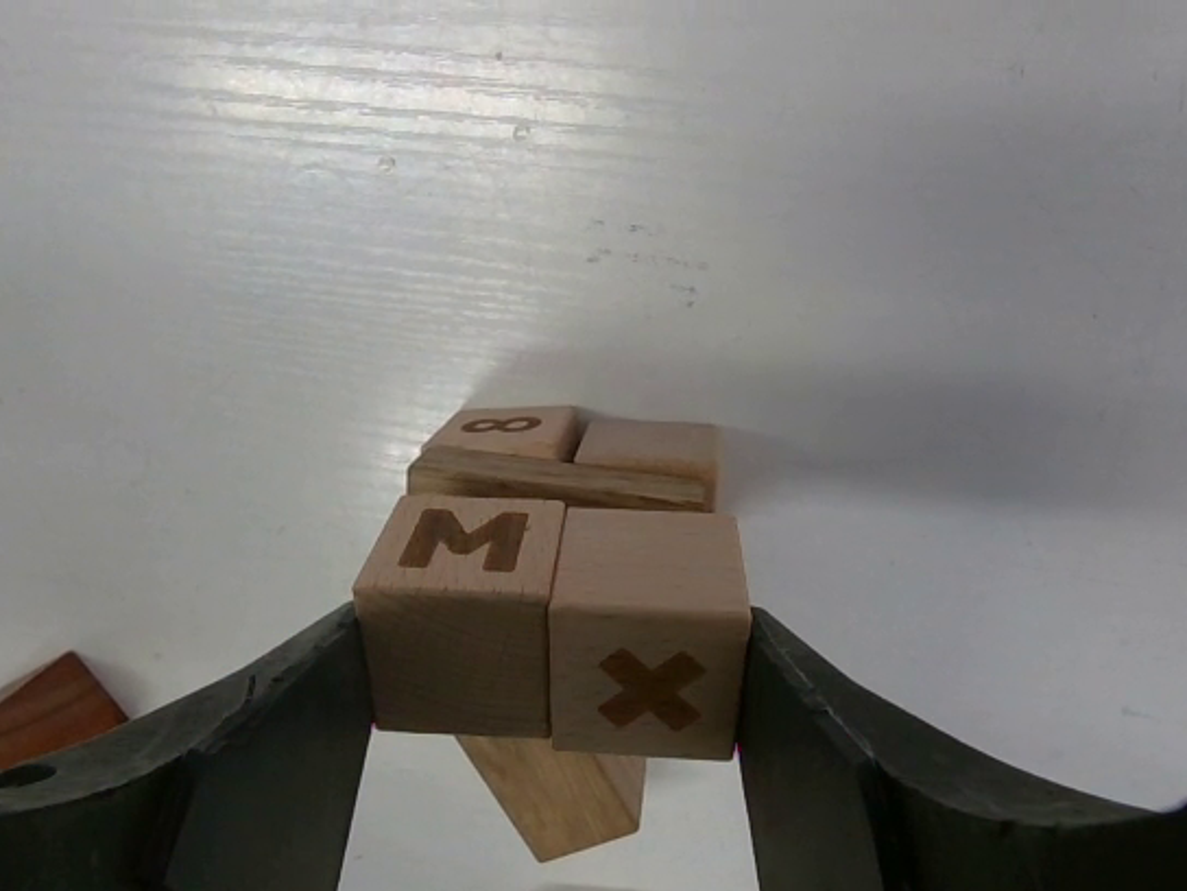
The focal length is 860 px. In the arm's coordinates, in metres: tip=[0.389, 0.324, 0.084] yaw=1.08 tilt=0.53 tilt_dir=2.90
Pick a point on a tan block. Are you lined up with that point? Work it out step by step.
Tan block: at (646, 612)
Spot straight below the gripper: (554, 626)
Offset right in the picture ≈ 0.017 m
Offset up in the picture ≈ 0.011 m
Picture right, in the arm's axes = (cos(yaw), sin(yaw)) = (cos(1.08), sin(1.08)) = (0.471, 0.882)
Picture up, in the arm's axes = (-sin(yaw), cos(yaw)) = (-0.882, 0.471)
Move = offset right × picture right + offset up × picture up = 0.017 × (0.471, 0.882) + 0.011 × (-0.882, 0.471) = (-0.002, 0.020) m
Target = tip + move = (0.389, 0.324) + (-0.002, 0.020) = (0.387, 0.344) m
Distance to move = √((-0.002)² + 0.020²) = 0.02010 m
Lined up (within 0.02 m)? 0.02010 ≥ 0.02, so no
